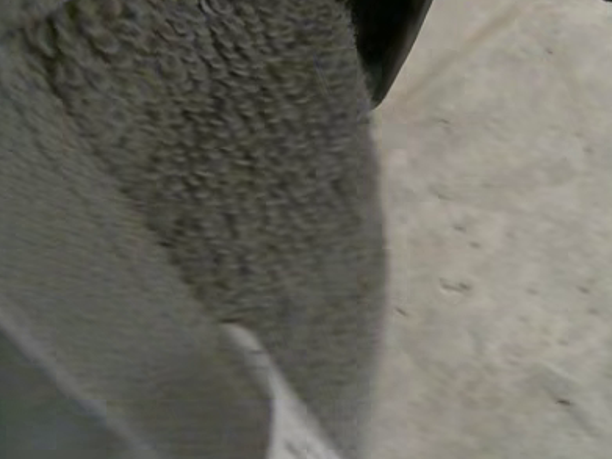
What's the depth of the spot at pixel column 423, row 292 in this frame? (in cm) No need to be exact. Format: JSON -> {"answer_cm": 58}
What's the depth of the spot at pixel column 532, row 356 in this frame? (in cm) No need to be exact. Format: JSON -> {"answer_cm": 54}
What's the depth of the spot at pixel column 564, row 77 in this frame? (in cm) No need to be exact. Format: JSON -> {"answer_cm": 63}
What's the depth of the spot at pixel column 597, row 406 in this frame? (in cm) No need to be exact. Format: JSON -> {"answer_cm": 51}
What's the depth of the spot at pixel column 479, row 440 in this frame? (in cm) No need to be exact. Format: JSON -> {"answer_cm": 52}
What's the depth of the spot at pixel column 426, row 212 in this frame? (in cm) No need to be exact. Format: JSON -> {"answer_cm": 60}
